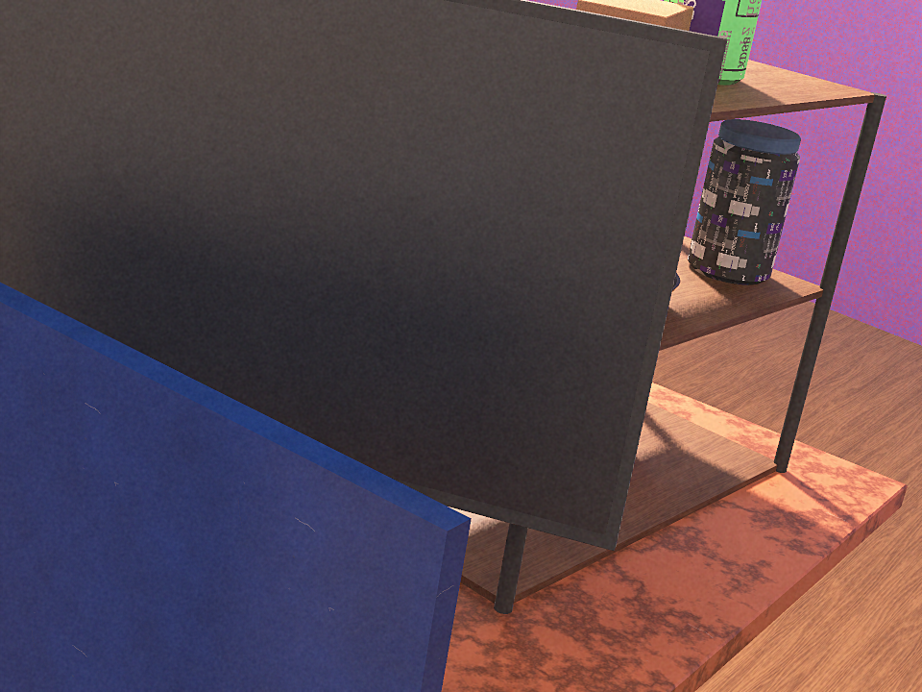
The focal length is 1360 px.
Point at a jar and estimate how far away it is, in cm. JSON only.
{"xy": [744, 202], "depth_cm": 132.2}
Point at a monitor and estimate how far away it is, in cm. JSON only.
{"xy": [372, 221], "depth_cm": 96.6}
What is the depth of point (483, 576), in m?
1.159
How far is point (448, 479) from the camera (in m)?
1.016
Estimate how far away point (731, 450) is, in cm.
147.7
